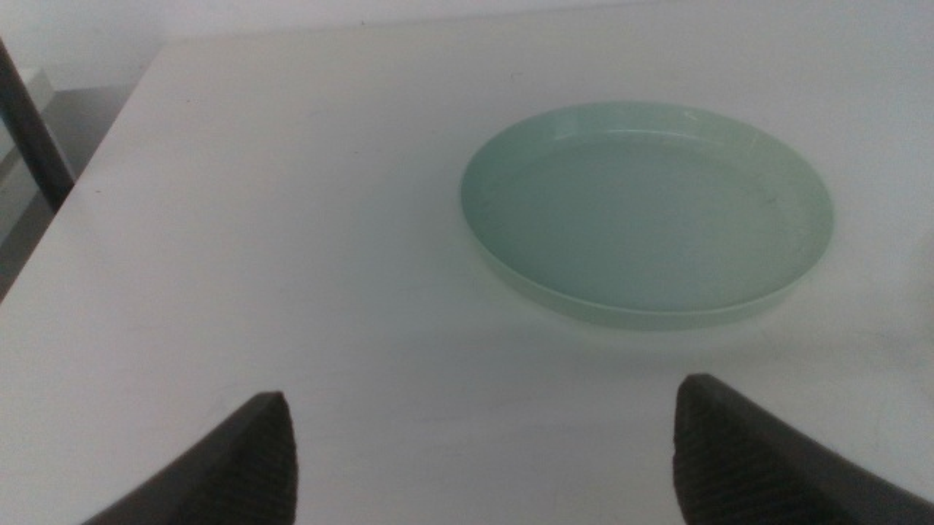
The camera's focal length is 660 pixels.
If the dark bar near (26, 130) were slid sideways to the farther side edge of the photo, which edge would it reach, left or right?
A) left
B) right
B
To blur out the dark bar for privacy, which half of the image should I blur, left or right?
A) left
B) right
A
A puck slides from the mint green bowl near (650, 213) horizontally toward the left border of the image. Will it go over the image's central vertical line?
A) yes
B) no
A
